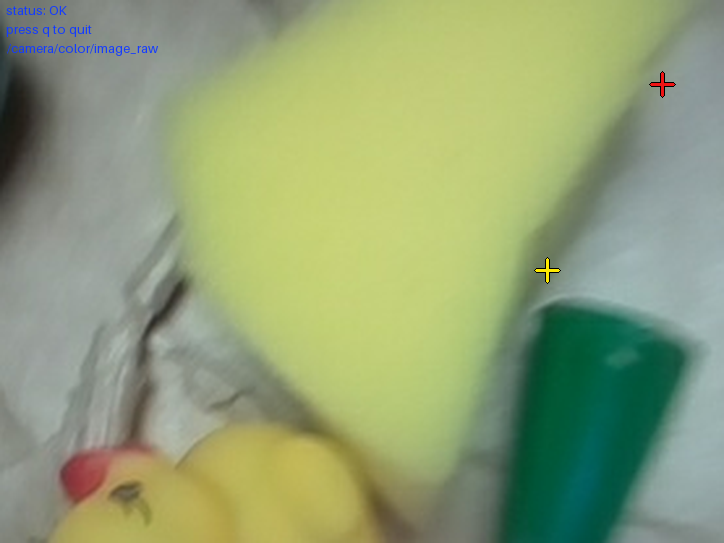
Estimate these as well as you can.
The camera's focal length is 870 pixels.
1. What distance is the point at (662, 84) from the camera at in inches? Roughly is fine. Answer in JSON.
{"answer_in": 4}
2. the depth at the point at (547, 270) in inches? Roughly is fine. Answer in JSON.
{"answer_in": 4}
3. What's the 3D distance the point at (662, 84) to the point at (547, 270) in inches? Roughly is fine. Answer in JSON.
{"answer_in": 1}
